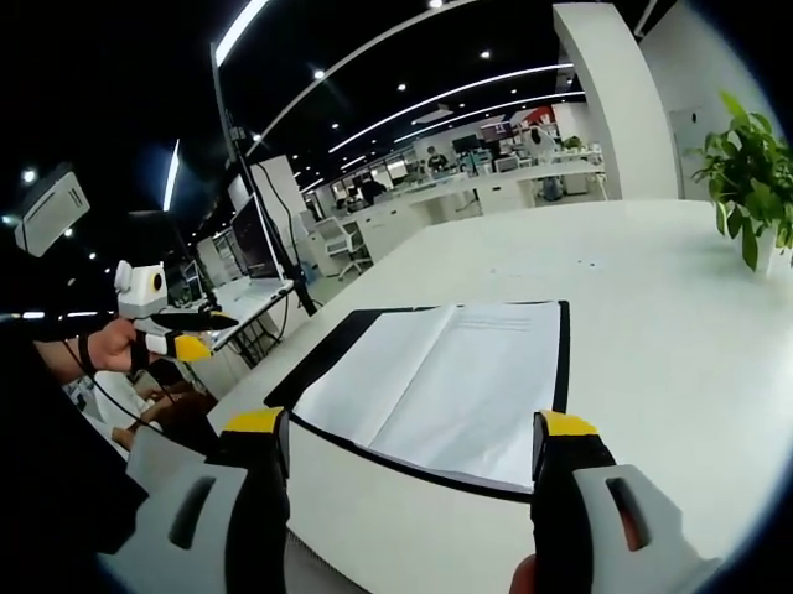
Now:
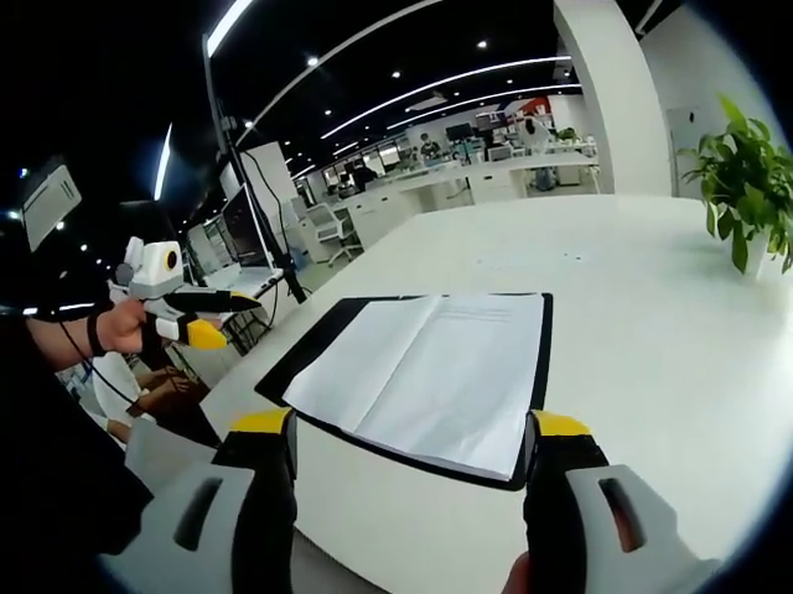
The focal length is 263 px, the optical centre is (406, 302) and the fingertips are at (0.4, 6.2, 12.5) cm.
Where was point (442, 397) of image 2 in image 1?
[462, 409]
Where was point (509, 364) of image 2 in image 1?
[529, 373]
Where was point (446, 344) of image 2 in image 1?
[463, 355]
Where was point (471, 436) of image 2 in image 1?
[494, 448]
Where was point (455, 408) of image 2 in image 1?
[475, 420]
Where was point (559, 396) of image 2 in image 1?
[580, 404]
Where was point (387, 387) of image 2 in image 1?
[402, 400]
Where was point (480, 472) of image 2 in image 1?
[501, 485]
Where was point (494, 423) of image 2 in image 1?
[517, 434]
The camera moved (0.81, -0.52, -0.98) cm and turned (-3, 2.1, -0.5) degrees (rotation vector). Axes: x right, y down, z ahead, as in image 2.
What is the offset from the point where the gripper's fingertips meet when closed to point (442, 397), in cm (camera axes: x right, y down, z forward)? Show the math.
In image 1: (462, 409)
Lens distortion: small
Corrected for the turn = (462, 409) rotated by (3, -2.1, 0.5) degrees = (450, 393)
Shift in x = 450 − 442 = 8 px, too small to triangulate
Depth ≈ 29.1 cm
Right of the camera ≈ 4.3 cm
Down from the camera ≈ 11.2 cm
Offset = (right, down, depth) − fingertips = (4.3, 11.2, 29.1) − (0.4, 6.2, 12.5) = (3.9, 5.0, 16.6) cm
Would the fingertips close on that exact spot? no
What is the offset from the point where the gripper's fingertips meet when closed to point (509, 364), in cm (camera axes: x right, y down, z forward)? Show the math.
In image 1: (529, 373)
Lens distortion: small
Corrected for the turn = (529, 373) rotated by (3, -2.1, 0.5) degrees = (515, 358)
Shift in x = 515 − 509 = 6 px, too small to triangulate
Depth ≈ 30.0 cm
Right of the camera ≈ 12.8 cm
Down from the camera ≈ 7.7 cm
Offset = (right, down, depth) − fingertips = (12.8, 7.7, 30.0) − (0.4, 6.2, 12.5) = (12.4, 1.5, 17.5) cm
Would the fingertips close on that exact spot? no
